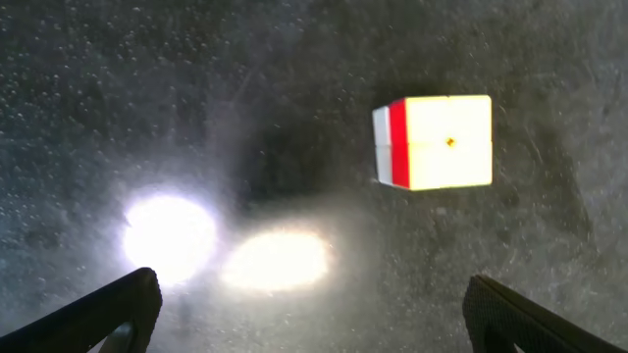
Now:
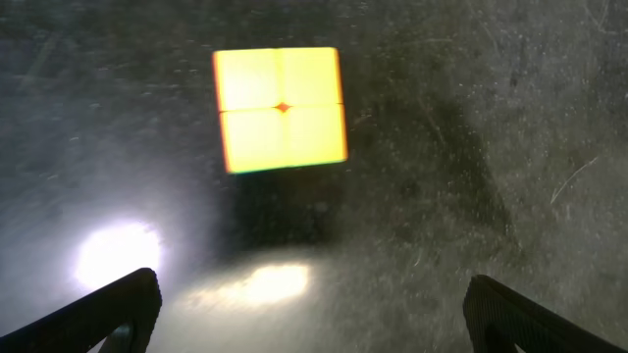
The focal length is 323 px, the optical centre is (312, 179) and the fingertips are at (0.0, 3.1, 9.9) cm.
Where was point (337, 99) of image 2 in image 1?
[490, 137]
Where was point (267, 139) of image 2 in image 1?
[438, 166]
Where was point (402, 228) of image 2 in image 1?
[502, 232]
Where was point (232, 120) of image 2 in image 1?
[414, 150]
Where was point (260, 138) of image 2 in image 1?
[433, 165]
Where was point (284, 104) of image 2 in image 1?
[451, 139]
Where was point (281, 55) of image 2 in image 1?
[451, 101]
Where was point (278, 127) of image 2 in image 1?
[446, 157]
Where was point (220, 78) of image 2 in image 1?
[408, 119]
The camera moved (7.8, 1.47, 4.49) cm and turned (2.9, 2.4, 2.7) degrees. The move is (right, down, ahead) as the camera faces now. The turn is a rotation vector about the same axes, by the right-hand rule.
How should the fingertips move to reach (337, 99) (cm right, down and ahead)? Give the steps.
Same point in image 1: (490, 137)
Lens distortion: small
Corrected for the turn = (490, 137) rotated by (-2.9, -2.4, -2.7) degrees = (470, 146)
Parallax in x = 470 − 337 = 133 px
Pixels from centre = 470 − 312 = 158 px
Depth = (focal length × move right − pixels from centre × move ahead) ÷ parallax = (323 × 7.8 − 158 × 4.49) ÷ 133 = (2519.4 − 709.42) ÷ 133 = 1809.98 ÷ 133 = 13.6 cm
Right of the camera = (x − centre x) × depth ÷ focal length = (337 − 312) × 13.6 ÷ 323 = 1.1 cm
Down from the camera = (y − centre y) × depth ÷ focal length = (99 − 179) × 13.6 ÷ 323 = -3.4 cm
Offset = (right, down, depth) − fingertips = (1.1, -3.4, 13.6) − (0.0, 3.1, 9.9) = (1.1, -6.5, 3.7) cm
Between the fingers? no
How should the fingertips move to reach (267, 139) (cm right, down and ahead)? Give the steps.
Same point in image 1: (438, 166)
Lens distortion: small
Corrected for the turn = (438, 166) rotated by (-2.9, -2.4, -2.7) degrees = (422, 177)
Parallax in x = 422 − 267 = 155 px
Pixels from centre = 422 − 312 = 110 px
Depth = (focal length × move right − pixels from centre × move ahead) ÷ parallax = (323 × 7.8 − 110 × 4.49) ÷ 155 = (2519.4 − 493.9) ÷ 155 = 2025.5 ÷ 155 = 13.1 cm
Right of the camera = (x − centre x) × depth ÷ focal length = (267 − 312) × 13.1 ÷ 323 = -1.8 cm
Down from the camera = (y − centre y) × depth ÷ focal length = (139 − 179) × 13.1 ÷ 323 = -1.6 cm
Offset = (right, down, depth) − fingertips = (-1.8, -1.6, 13.1) − (0.0, 3.1, 9.9) = (-1.8, -4.7, 3.2) cm
Between the fingers? no
